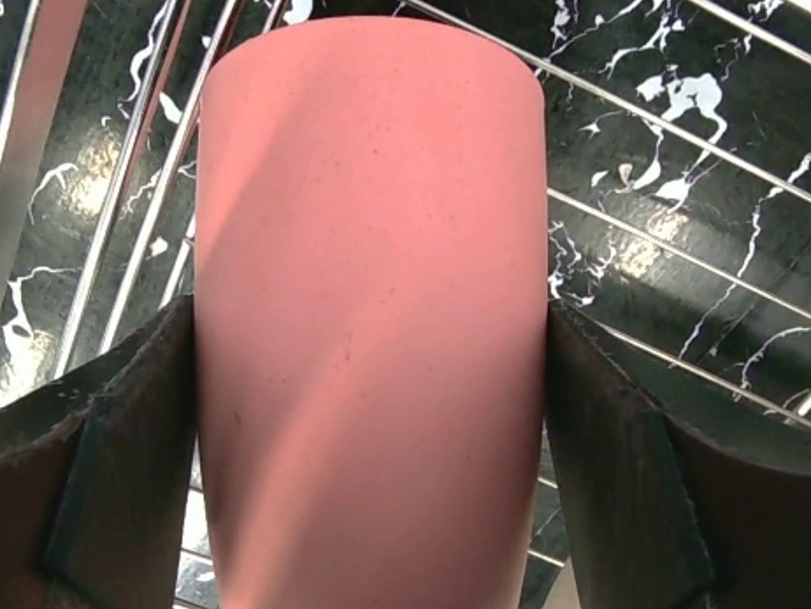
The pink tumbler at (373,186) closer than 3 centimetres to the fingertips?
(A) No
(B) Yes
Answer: (A) No
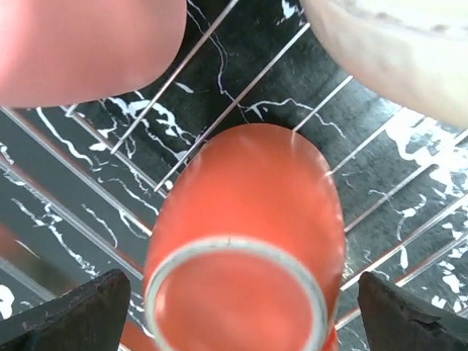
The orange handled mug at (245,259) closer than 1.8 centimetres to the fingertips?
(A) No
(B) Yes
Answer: (A) No
